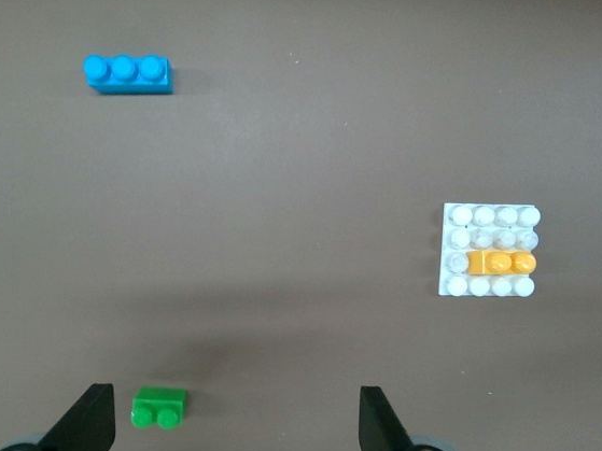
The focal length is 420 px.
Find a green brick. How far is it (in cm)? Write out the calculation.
Location: (155, 405)
Edges: (133, 407), (184, 409)
Apparent size = √((184 − 133)² + (409 − 407)²) = 51 px
Real size ≈ 6.5 cm
Depth = focal length × real size ÷ apparent size = 420 × 6.5 ÷ 51 = 53.5 cm
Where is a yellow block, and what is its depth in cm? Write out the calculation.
Location: (485, 261)
Edges: (470, 262), (535, 262)
Apparent size = 535 − 470 = 65 px
Real size ≈ 8.2 cm
Depth = focal length × real size ÷ apparent size = 420 × 8.2 ÷ 65 = 53.0 cm
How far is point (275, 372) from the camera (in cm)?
57.4
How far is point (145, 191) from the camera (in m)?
0.541
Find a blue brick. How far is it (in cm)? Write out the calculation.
Location: (122, 74)
Edges: (85, 73), (171, 75)
Apparent size = √((171 − 85)² + (75 − 73)²) = 86 px
Real size ≈ 9.7 cm
Depth = focal length × real size ÷ apparent size = 420 × 9.7 ÷ 86 = 47.4 cm
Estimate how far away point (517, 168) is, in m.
0.569
